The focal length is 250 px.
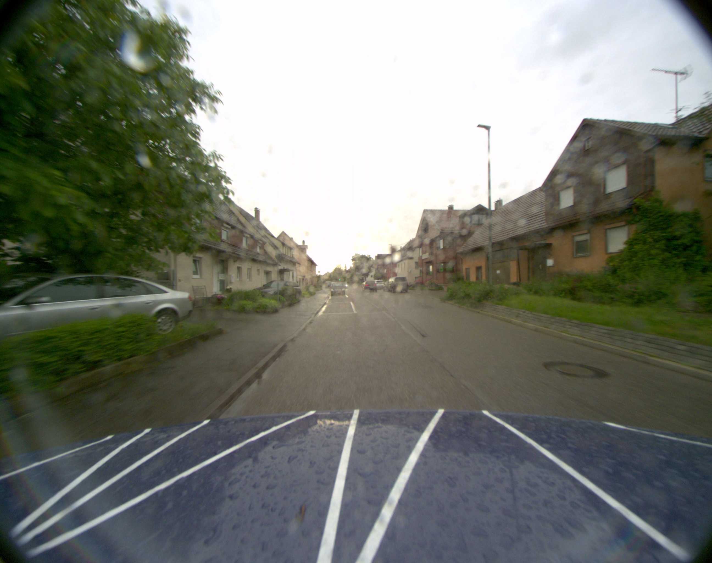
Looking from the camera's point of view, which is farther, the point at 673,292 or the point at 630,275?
the point at 630,275

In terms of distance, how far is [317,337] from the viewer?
7.80 m

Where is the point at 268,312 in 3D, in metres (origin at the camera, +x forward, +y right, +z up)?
(11.32, -4.03, -1.30)

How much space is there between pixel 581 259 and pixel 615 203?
2854mm

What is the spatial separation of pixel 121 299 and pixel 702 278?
59.2ft

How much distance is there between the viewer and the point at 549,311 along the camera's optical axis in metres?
7.97

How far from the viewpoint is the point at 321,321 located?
1079cm

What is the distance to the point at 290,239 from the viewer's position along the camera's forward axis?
45.5 m

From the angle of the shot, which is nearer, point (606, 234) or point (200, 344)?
point (200, 344)

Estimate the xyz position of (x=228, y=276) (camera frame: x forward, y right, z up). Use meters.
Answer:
(14.82, -7.67, 0.49)

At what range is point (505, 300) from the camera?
10790 millimetres

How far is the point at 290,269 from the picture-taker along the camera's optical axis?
30237 millimetres

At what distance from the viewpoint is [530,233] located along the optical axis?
1544 centimetres

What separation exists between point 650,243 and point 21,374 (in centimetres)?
1664

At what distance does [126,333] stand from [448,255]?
97.8ft

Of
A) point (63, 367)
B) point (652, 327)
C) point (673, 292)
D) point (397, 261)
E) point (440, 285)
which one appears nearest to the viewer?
point (63, 367)

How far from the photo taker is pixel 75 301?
460 centimetres

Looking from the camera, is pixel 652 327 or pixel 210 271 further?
pixel 210 271

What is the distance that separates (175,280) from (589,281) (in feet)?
58.7

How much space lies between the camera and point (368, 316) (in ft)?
38.6

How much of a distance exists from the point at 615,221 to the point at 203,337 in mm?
16512

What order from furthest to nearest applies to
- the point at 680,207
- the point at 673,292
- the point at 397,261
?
the point at 397,261
the point at 680,207
the point at 673,292

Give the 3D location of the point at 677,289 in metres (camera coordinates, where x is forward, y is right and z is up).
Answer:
(8.31, 10.64, -0.18)
